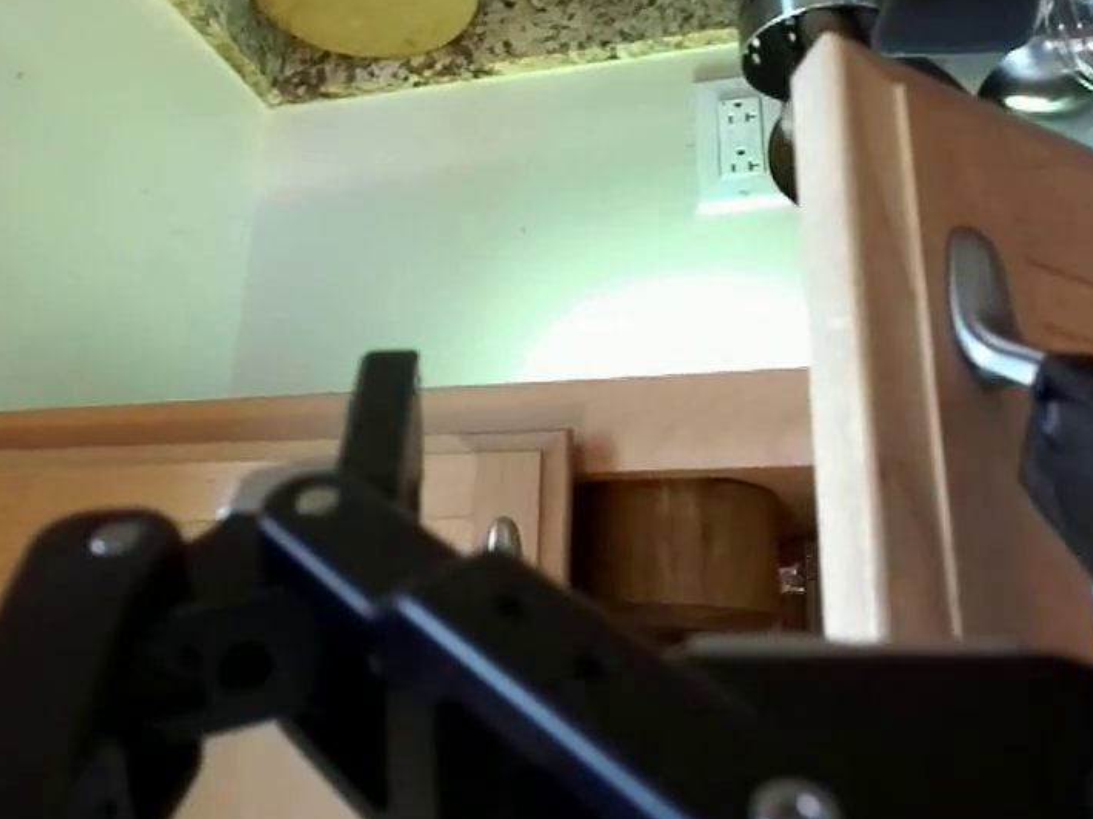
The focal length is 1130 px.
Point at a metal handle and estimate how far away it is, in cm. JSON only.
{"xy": [993, 347], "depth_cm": 18.9}
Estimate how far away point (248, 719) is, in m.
0.12
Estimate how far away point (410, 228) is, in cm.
95.6
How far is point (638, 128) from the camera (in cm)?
92.7
